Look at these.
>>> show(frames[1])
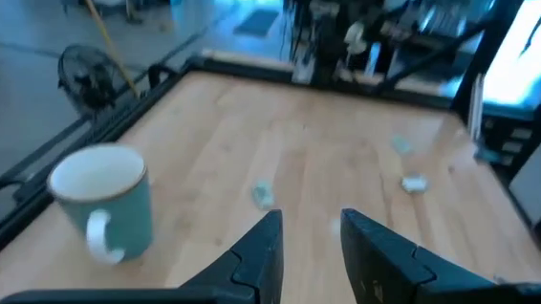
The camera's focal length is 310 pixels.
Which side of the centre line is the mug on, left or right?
left
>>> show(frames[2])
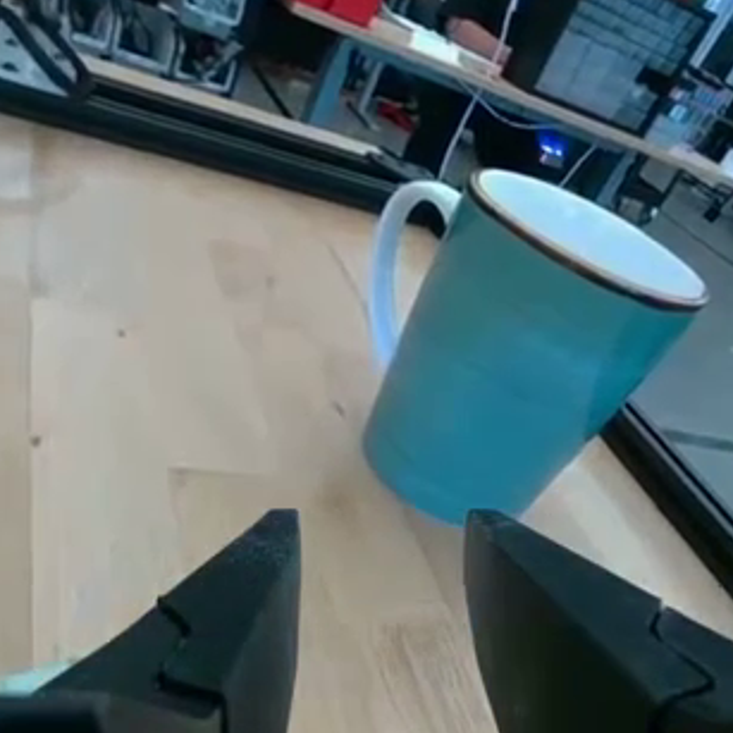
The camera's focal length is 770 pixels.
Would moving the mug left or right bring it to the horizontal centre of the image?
left
